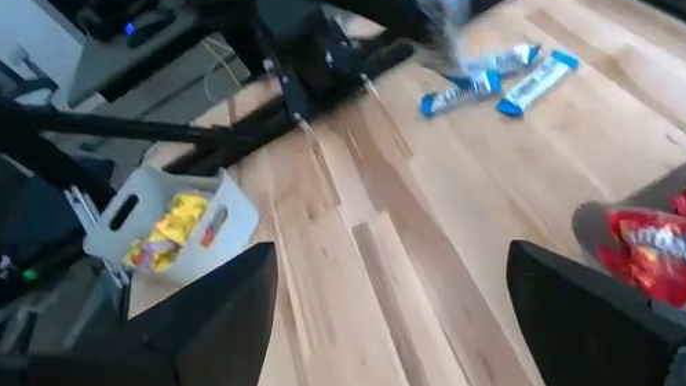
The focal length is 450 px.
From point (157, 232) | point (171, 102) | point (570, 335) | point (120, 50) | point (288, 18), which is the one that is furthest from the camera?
point (171, 102)

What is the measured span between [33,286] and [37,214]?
98.4cm

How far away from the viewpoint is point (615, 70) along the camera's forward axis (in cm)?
44.9

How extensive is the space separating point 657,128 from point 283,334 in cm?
40.2

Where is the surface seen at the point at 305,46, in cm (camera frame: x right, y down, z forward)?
(-4.9, -19.2, 58.2)

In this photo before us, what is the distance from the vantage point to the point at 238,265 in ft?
0.30

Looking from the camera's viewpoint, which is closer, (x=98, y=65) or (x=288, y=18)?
(x=288, y=18)

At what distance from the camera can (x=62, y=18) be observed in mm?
3025

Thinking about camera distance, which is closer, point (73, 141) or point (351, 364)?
point (351, 364)

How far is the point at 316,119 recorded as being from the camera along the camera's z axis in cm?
63.8

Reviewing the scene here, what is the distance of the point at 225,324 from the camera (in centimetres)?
7.5

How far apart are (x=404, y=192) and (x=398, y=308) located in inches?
5.19

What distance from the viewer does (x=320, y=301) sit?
45.6 centimetres

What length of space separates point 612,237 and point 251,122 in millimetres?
522

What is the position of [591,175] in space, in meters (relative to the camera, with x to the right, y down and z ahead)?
(0.225, -0.016, 0.396)

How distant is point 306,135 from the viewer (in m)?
0.63

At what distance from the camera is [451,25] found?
0.20 metres

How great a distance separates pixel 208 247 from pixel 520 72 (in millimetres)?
406

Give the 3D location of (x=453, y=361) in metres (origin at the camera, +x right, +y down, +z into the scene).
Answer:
(0.090, 0.136, 0.361)

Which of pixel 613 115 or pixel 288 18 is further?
pixel 288 18

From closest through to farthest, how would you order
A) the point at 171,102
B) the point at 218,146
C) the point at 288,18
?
the point at 288,18
the point at 218,146
the point at 171,102

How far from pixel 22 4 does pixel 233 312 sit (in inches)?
143.33

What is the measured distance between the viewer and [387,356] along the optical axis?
1.276 ft
